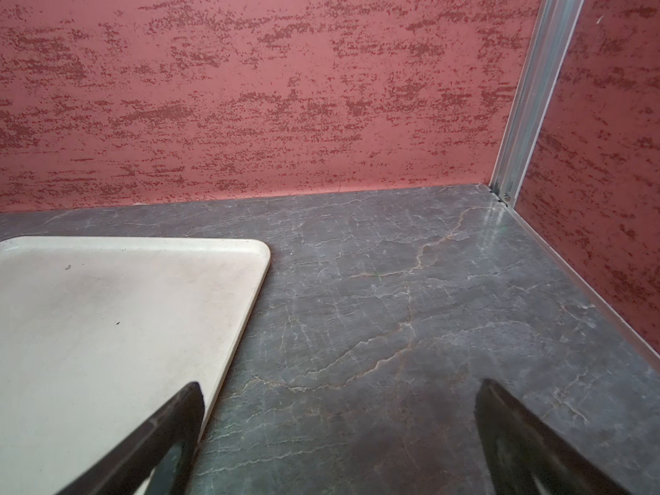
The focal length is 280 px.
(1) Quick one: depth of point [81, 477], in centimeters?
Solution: ~6.4 centimeters
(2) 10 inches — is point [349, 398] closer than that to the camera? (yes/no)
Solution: Yes
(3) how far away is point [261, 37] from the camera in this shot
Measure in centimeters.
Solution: ~35.4 centimeters
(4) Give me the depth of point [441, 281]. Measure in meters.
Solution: ~0.287 meters
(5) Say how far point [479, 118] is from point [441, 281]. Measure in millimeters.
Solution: ~280 millimeters
